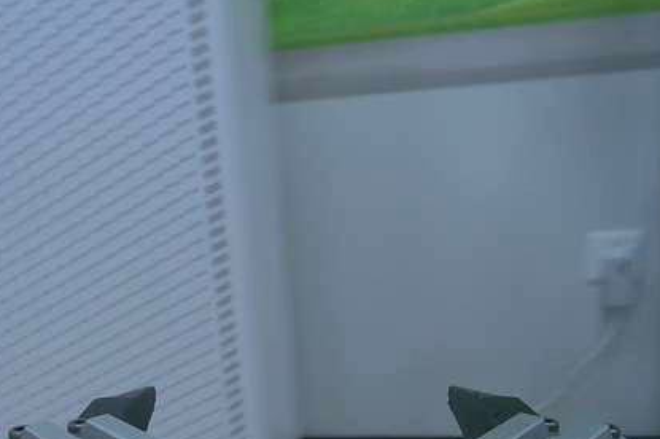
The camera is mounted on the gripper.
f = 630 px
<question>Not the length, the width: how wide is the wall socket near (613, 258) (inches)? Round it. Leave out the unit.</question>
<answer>4</answer>
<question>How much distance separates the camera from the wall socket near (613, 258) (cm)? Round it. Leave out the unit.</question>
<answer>104</answer>
